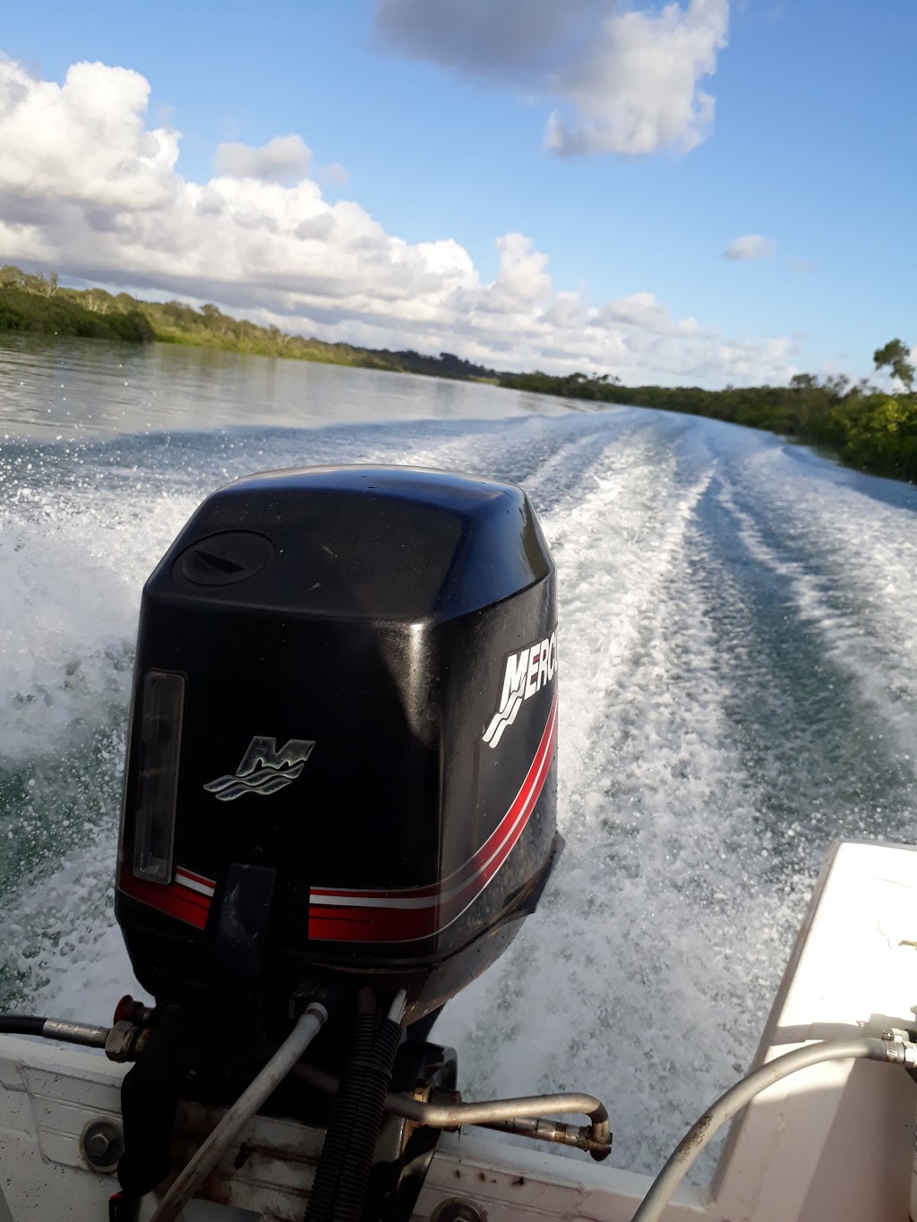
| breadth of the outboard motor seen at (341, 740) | 0.393 m |
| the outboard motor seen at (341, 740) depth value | 1.188 m |
